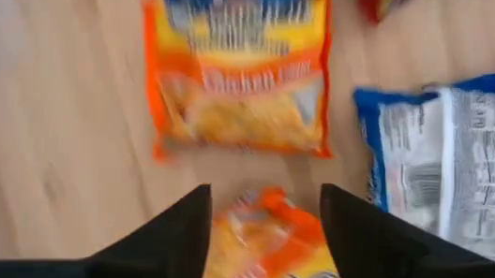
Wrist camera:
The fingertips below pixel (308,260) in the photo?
No.
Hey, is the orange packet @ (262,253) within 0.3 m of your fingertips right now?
Yes.
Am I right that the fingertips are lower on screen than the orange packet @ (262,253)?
No.
